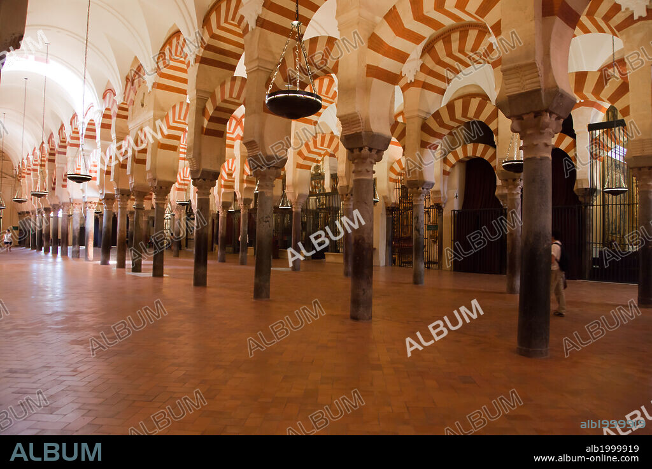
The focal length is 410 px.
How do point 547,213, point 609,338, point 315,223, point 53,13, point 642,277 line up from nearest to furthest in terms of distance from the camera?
point 547,213 → point 609,338 → point 642,277 → point 53,13 → point 315,223

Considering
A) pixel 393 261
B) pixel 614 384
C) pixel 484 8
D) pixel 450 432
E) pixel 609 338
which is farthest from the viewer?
pixel 393 261

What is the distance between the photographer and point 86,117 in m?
13.2

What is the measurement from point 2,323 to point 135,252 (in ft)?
20.1

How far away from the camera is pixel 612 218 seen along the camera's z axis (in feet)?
38.5

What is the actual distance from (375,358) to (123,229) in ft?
32.5

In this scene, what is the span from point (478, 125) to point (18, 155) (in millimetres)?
26876

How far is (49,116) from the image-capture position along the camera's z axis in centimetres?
1723

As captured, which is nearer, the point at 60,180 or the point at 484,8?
the point at 484,8

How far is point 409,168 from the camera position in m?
8.65

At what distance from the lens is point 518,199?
769cm

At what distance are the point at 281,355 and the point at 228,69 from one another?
6.00 meters

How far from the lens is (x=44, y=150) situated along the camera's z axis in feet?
61.3

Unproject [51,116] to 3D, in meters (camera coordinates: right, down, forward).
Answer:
(-11.36, -4.89, 17.16)

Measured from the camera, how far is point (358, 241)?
16.3 feet

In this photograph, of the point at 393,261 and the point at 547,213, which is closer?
the point at 547,213

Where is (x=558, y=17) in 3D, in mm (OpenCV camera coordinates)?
(1920, -1794, 3426)

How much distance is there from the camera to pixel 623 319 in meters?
5.26

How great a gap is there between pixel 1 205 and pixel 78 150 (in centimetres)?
719

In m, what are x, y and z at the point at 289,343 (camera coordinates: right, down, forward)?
(-0.34, 1.01, 3.82)

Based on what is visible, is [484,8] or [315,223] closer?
[484,8]

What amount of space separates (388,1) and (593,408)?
4683 mm

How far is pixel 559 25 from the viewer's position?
3.48 meters
